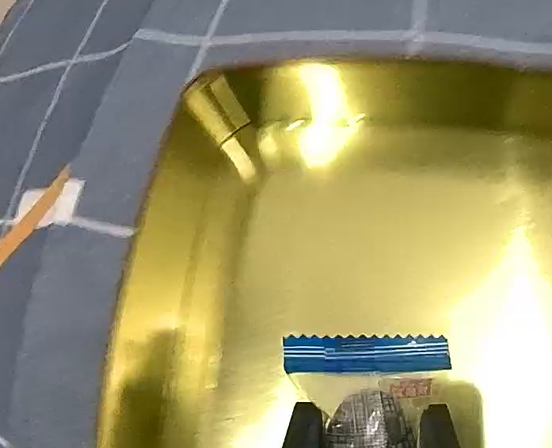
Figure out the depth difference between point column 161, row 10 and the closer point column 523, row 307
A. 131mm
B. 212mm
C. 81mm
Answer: A. 131mm
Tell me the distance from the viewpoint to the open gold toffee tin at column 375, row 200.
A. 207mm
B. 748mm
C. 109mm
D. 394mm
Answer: A. 207mm
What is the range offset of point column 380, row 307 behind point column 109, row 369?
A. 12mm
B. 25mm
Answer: B. 25mm
